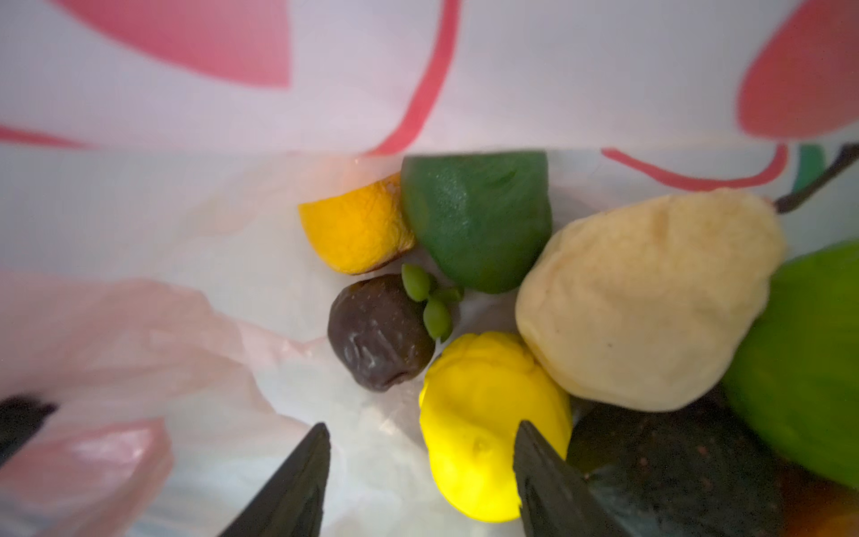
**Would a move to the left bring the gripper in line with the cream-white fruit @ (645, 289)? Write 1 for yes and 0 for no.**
0

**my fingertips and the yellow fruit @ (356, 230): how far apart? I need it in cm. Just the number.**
8.8

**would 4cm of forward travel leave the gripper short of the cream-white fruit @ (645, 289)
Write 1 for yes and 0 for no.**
0

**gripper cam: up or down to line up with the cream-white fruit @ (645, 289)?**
up

